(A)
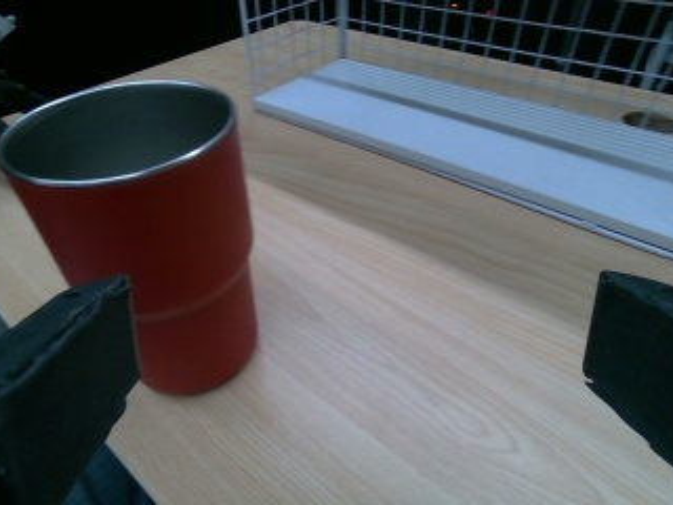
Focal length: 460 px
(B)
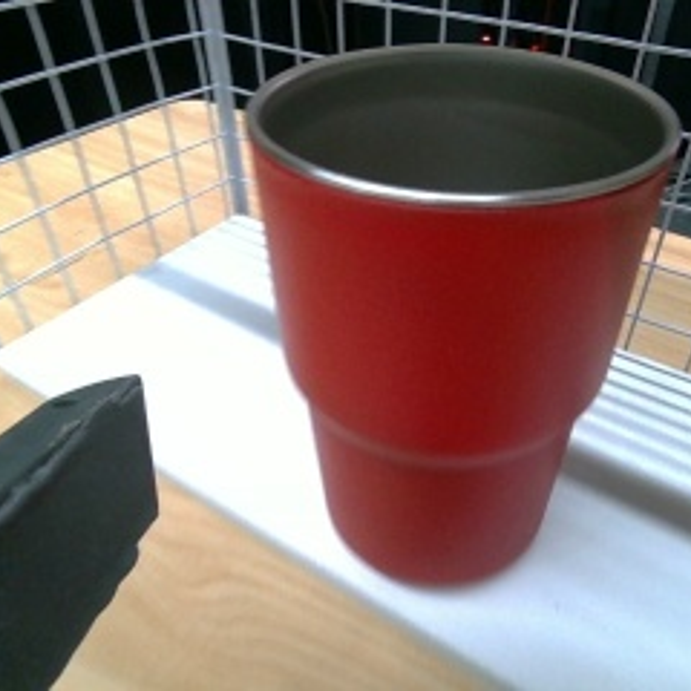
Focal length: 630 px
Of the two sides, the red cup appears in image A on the left.
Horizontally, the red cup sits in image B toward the right.
